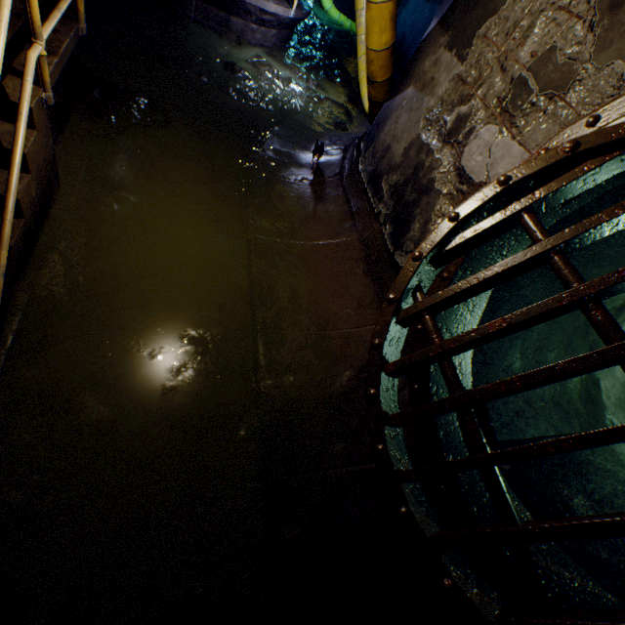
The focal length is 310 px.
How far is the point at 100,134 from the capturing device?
3508 mm

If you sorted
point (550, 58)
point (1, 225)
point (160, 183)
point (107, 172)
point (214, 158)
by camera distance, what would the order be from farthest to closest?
1. point (214, 158)
2. point (160, 183)
3. point (107, 172)
4. point (550, 58)
5. point (1, 225)

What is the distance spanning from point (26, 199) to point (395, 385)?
2.78 metres

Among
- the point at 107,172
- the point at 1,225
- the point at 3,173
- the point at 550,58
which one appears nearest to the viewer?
the point at 1,225

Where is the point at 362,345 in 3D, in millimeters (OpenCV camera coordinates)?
(504, 328, 3133)

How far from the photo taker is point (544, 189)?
5.62ft

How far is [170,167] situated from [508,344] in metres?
4.20

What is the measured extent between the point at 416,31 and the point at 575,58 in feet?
31.2

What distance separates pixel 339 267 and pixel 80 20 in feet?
10.7

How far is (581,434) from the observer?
4.32ft

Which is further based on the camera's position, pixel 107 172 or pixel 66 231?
pixel 107 172

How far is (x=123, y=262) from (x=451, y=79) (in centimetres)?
358

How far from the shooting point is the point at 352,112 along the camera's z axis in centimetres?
713

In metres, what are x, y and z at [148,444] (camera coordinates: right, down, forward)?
(-1.14, 0.92, 2.17)

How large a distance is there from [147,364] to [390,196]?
10.2 feet

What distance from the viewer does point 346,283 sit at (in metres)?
3.53

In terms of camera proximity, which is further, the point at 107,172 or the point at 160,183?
the point at 160,183

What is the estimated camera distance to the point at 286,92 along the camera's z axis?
237 inches

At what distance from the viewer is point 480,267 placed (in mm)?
2479

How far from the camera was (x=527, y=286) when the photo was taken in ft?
9.38

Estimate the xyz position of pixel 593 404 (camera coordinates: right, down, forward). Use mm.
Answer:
(3338, 1097, 3715)

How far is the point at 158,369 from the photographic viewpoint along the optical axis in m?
2.46

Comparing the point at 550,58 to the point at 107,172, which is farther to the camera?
the point at 107,172
